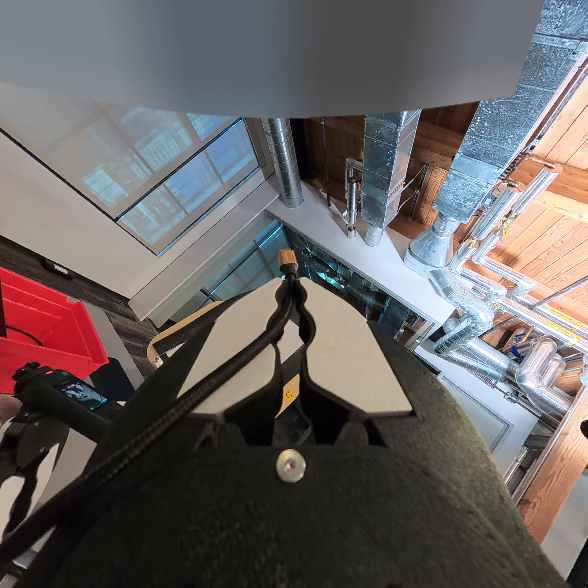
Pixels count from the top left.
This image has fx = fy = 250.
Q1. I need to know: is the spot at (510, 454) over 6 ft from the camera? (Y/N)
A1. Y

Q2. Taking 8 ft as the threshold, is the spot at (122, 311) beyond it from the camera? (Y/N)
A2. Y

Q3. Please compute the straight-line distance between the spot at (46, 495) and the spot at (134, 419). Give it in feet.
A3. 1.5 ft

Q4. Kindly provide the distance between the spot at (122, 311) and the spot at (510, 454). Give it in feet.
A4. 17.2 ft

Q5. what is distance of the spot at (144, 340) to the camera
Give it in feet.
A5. 9.5 ft

